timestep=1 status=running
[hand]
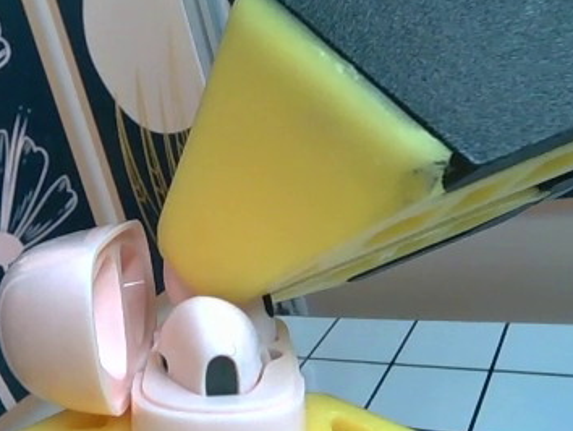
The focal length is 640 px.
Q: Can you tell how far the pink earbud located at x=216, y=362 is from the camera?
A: 3 inches
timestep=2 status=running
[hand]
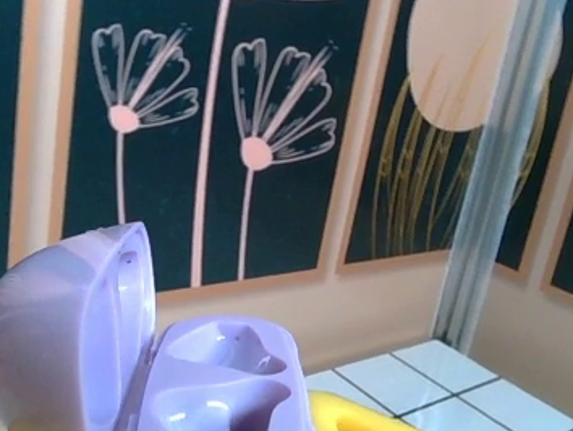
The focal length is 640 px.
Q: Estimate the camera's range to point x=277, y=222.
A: 26 inches
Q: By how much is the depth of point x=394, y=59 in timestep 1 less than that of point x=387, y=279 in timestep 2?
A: 30 inches
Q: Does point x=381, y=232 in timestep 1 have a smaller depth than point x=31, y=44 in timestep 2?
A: yes
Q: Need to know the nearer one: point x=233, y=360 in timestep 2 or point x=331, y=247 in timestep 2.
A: point x=233, y=360 in timestep 2
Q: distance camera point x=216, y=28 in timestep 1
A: 32 inches
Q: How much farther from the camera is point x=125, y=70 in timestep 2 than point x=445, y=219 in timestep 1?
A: 16 inches
